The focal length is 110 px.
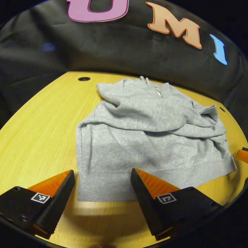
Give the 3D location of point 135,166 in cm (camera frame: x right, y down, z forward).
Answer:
(2.1, 7.3, 15.9)

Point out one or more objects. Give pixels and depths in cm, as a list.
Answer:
- grey zip-neck sweatshirt (145, 137): 20.0 cm
- yellow wooden table (34, 130): 17.6 cm

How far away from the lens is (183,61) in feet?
1.397

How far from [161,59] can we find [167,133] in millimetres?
442

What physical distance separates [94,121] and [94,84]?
0.782 feet

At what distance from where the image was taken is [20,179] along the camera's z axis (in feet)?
0.312

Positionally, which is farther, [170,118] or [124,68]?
[124,68]

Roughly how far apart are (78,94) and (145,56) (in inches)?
14.95

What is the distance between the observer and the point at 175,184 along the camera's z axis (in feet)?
0.463

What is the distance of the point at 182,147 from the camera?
0.197m

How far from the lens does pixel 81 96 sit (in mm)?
300

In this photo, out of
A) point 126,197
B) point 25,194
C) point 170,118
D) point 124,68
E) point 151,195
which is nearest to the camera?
point 25,194

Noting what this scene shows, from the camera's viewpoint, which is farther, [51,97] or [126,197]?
[51,97]

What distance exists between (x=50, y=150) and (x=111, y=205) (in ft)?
0.470

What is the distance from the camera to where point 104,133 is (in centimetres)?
19.6

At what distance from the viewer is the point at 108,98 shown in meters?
0.243

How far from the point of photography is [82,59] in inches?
16.43

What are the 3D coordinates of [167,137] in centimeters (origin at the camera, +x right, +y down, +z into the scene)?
(9.4, 3.2, 22.0)
